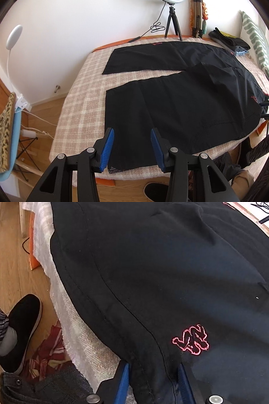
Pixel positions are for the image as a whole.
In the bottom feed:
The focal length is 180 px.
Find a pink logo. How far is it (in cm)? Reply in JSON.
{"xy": [190, 339], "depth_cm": 13.8}
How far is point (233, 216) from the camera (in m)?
0.35
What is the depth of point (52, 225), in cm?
19.0
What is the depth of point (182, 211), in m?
0.22
